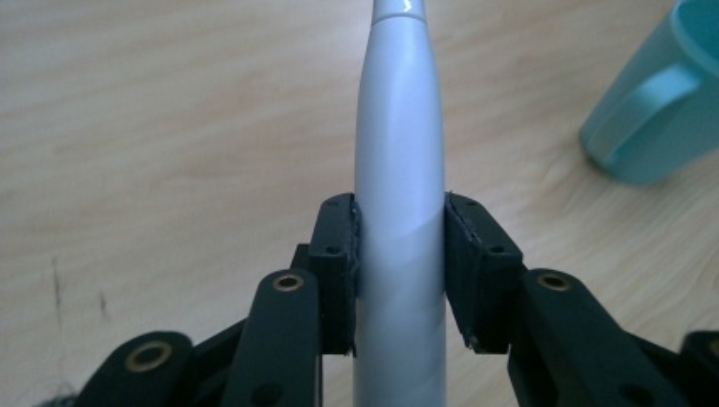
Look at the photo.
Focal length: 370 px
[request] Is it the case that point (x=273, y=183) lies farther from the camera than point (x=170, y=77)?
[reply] No.
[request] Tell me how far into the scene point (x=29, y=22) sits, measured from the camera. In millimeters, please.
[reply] Approximately 327 millimeters.
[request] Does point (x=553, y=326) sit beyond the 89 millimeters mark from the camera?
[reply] No.
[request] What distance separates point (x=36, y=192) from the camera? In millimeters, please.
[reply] About 240 millimeters from the camera.
